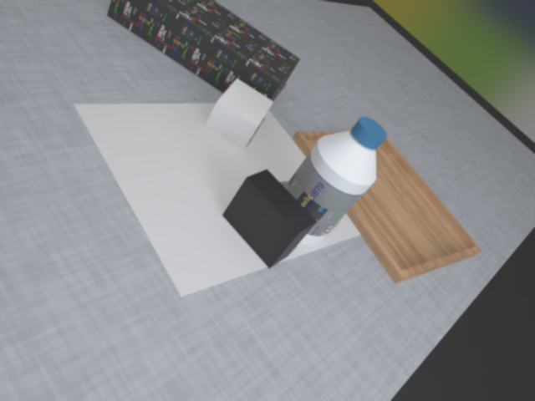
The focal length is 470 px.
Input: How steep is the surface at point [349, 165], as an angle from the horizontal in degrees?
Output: 53
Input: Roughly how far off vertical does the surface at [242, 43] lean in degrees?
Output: 90
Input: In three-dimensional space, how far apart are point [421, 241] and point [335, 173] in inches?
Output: 9.0
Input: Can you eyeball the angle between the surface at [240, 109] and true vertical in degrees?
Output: 90
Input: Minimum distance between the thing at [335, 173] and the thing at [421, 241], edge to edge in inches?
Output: 1.8
